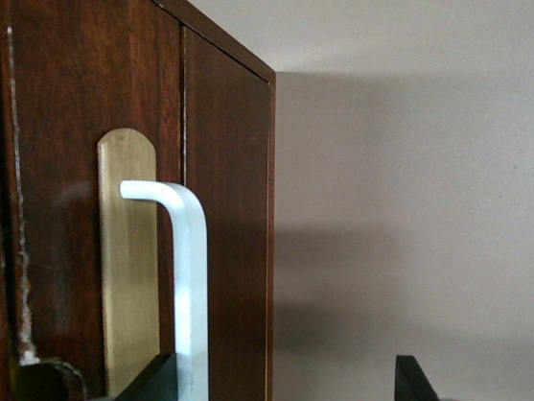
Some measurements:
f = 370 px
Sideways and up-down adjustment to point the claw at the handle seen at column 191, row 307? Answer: Shift 1.4 inches left and 1.4 inches up.
